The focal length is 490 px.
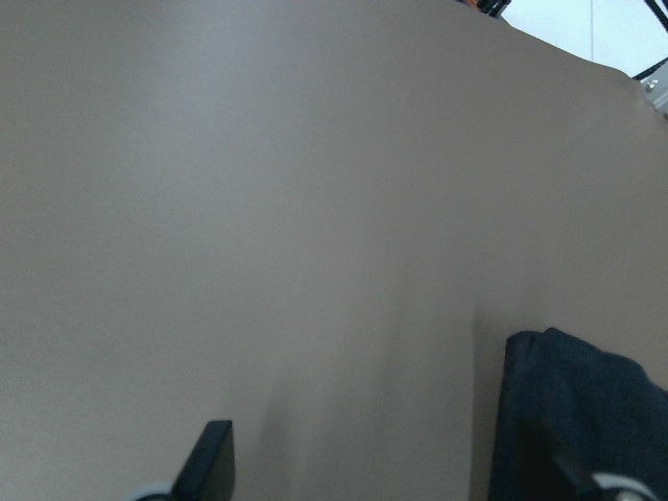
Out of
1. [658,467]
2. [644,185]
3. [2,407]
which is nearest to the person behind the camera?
[2,407]

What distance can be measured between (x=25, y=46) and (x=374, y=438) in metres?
0.228

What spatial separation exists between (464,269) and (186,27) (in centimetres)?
18.5

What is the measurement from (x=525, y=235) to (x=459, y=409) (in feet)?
0.335

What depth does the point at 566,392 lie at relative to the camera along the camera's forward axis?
21.0 centimetres

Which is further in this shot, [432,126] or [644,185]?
[644,185]

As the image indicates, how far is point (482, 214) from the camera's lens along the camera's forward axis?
254mm

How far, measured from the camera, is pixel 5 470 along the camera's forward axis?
0.513ft

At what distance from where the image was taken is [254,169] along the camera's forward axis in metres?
0.225

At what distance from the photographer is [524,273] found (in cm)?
24.7

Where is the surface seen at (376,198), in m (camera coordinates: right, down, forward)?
(0.021, -0.027, 0.239)

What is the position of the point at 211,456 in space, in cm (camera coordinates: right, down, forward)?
(-3.0, 4.9, 11.8)

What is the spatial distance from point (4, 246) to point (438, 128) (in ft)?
0.696

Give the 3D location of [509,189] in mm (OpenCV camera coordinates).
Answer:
(96, -35, 267)

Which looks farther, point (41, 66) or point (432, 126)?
point (432, 126)

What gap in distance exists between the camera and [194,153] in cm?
21.9

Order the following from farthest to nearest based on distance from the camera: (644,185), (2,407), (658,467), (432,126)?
(644,185)
(432,126)
(658,467)
(2,407)

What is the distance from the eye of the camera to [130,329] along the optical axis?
0.183 m

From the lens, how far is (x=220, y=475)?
12.5cm

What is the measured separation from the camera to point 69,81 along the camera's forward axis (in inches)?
8.46

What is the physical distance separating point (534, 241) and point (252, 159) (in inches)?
6.01

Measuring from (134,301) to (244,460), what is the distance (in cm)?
7.3

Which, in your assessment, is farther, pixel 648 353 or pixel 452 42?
pixel 452 42
